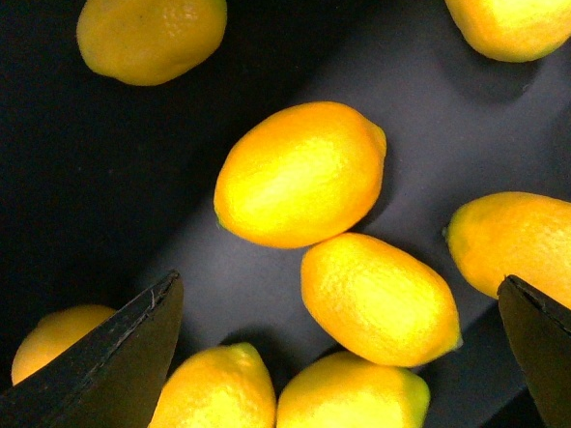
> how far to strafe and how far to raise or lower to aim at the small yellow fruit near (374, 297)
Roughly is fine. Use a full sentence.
In the wrist camera view, aligning the jaws with the small yellow fruit near (374, 297) takes a move of 0.02 m right and 0.05 m down.
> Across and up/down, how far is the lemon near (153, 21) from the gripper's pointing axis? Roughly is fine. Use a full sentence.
In the tool frame, pointing the fingers straight at the lemon near (153, 21) calls for a shift of 0.08 m left and 0.05 m up.
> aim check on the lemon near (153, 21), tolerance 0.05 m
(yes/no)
no
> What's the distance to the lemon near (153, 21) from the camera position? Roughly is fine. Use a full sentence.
The distance from the camera to the lemon near (153, 21) is 0.19 m.
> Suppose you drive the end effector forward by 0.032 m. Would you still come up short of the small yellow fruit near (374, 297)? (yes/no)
yes
